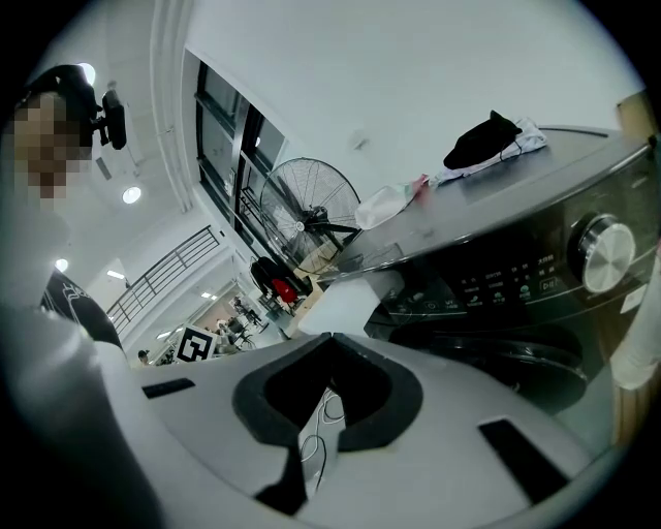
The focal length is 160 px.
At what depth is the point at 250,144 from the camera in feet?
5.644

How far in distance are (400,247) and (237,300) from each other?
597.5 cm

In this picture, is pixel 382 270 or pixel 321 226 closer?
pixel 382 270

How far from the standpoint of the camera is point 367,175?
88.6 cm

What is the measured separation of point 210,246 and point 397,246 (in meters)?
5.989

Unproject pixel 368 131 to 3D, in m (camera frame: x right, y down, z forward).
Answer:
(0.195, -0.704, 0.716)

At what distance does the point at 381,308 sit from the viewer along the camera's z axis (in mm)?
262

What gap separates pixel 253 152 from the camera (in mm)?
1848

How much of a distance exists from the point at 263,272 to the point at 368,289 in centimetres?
333.2

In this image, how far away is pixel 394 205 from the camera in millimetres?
387

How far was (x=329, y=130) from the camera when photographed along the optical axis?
81.9 cm

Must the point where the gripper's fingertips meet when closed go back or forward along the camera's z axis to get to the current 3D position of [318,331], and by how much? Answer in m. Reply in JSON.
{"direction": "forward", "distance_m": 0.157}

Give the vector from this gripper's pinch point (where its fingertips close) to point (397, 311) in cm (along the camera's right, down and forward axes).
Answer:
(11.2, 3.4, 13.2)

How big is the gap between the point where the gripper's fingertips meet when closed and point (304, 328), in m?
0.230

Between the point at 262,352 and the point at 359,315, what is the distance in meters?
0.194

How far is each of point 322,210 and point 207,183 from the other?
193.29 inches

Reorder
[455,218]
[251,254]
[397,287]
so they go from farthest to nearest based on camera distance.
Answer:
[251,254]
[397,287]
[455,218]

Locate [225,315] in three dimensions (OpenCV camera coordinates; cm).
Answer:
(-369.3, 196.7, 458.4)

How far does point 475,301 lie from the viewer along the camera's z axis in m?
0.135

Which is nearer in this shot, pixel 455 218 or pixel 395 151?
pixel 455 218

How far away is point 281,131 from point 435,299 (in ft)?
4.663

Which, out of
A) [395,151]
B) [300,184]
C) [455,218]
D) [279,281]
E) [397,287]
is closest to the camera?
[455,218]

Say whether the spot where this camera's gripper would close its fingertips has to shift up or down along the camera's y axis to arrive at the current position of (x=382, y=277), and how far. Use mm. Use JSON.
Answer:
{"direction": "up", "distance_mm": 26}

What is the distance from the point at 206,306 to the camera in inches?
169.53

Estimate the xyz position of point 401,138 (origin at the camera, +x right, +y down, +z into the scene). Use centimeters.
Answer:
(35.1, -61.6, 65.0)

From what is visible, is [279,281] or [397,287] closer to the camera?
[397,287]

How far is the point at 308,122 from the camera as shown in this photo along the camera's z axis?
845mm
